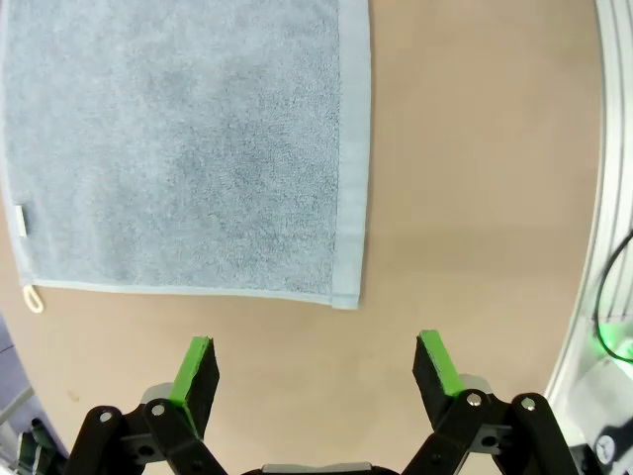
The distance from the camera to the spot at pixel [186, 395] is 0.098 metres.
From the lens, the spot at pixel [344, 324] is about 0.246 metres away.
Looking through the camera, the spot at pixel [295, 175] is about 0.219 metres away.
